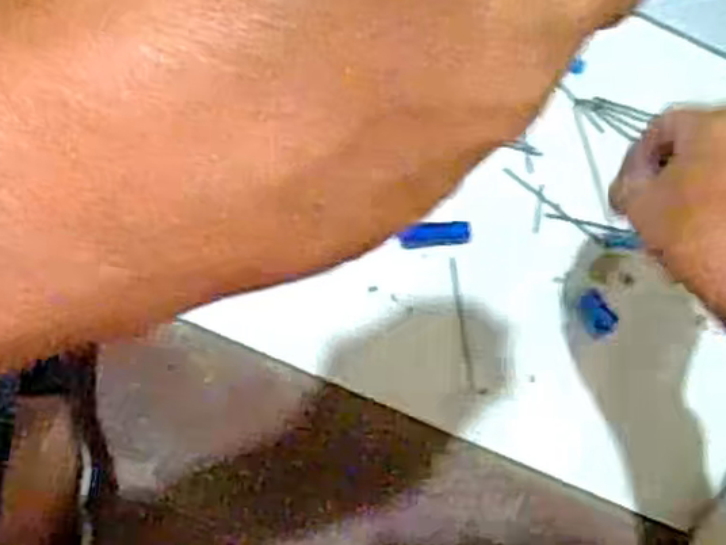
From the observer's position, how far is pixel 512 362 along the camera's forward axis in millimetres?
622

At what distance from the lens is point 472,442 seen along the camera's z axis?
2.024 ft

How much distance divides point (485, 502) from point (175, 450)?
205mm

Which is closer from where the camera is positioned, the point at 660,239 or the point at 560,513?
the point at 660,239

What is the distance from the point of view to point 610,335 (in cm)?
61.9

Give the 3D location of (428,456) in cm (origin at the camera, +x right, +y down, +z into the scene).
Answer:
(4.3, 12.1, 61.5)

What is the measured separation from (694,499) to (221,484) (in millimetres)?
307

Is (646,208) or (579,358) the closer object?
(646,208)

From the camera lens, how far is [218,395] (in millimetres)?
603

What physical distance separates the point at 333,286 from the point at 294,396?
3.00 inches

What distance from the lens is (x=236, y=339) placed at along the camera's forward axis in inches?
23.68

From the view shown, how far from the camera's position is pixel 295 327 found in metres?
0.610

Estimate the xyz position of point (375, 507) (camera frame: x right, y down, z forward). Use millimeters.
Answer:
(8, 154, 609)

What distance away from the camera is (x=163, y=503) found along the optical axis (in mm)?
594

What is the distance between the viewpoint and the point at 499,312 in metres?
0.620

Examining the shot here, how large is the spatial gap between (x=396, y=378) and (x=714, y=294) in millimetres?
294

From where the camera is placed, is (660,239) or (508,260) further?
(508,260)

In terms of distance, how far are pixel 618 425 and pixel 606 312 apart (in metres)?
0.075

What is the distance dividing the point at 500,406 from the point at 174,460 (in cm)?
21.6

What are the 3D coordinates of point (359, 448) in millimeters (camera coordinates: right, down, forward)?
(-2, 115, 611)

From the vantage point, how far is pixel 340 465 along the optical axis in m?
0.611
